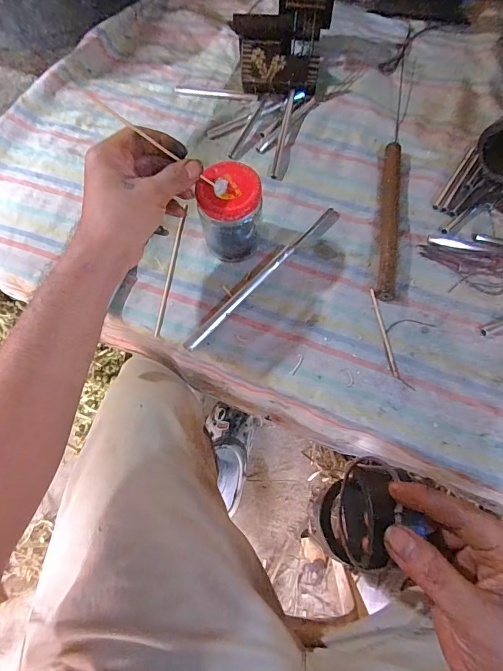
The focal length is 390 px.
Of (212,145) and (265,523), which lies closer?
(212,145)

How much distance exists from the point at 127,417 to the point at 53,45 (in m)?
0.549

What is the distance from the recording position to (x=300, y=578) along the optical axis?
797 millimetres

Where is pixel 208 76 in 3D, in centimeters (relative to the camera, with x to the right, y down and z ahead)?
(-6.1, -37.2, 55.4)

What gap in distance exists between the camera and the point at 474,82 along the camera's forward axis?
0.519m

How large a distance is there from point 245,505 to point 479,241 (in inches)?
27.04

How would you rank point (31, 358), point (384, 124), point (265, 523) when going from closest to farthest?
1. point (31, 358)
2. point (384, 124)
3. point (265, 523)

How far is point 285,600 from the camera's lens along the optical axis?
788 millimetres

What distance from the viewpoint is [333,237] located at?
45.3cm

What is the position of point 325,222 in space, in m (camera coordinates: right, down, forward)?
(0.088, -0.134, 0.460)

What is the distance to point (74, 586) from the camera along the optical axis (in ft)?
1.186

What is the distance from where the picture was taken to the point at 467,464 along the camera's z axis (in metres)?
0.360

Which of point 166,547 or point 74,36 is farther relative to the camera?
point 74,36

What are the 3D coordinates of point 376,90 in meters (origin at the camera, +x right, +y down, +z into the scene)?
(0.166, -0.326, 0.515)

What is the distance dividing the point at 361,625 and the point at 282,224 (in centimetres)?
45.3

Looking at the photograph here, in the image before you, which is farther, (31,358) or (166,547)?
(166,547)

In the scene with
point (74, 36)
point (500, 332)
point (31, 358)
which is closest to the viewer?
point (31, 358)

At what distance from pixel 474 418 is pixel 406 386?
0.068 meters

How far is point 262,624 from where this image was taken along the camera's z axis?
37.8 cm

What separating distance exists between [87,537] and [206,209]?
1.113 feet

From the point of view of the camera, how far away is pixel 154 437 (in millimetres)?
416

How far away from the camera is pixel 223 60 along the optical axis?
563 millimetres

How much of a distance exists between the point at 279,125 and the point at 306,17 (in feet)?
0.412
